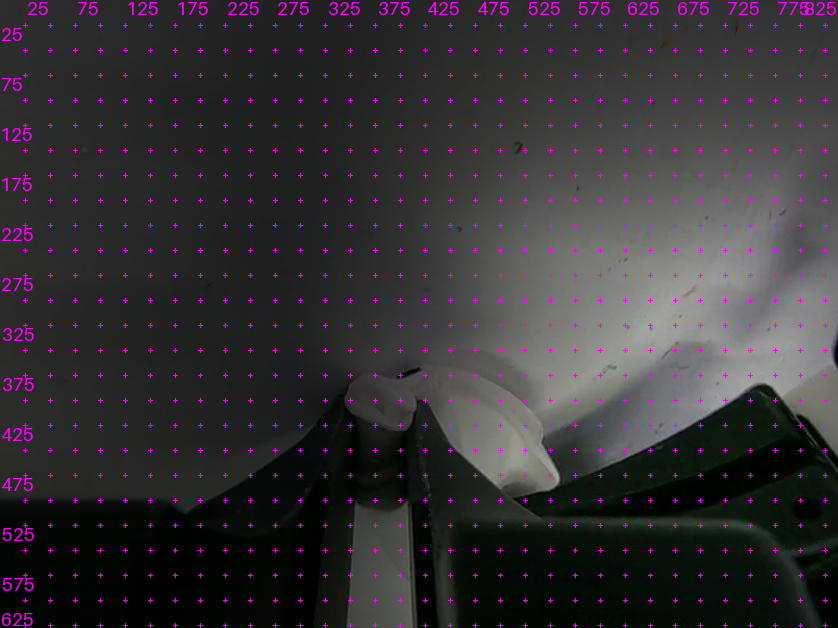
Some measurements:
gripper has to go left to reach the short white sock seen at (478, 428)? No.
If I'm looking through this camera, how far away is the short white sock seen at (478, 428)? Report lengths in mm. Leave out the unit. 166
